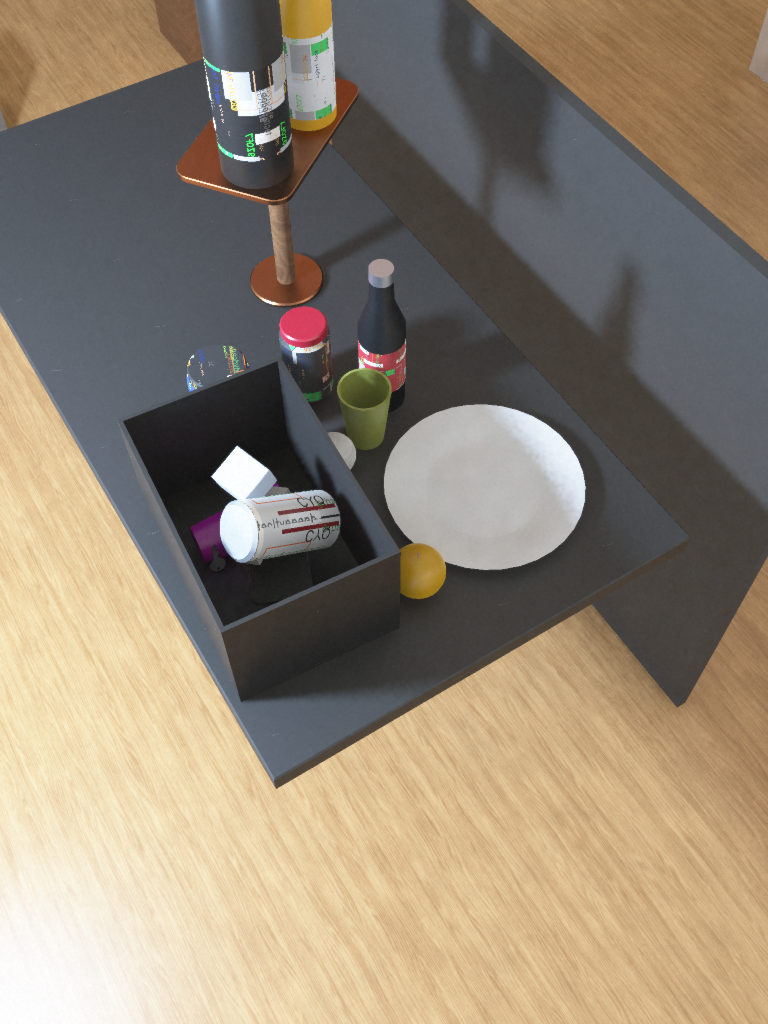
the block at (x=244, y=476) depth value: 1.19 m
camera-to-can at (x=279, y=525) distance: 1.14 m
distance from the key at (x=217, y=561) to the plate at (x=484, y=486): 0.35 m
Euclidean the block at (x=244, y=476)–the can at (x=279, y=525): 0.09 m
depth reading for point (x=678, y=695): 1.94 m
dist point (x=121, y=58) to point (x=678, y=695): 2.32 m
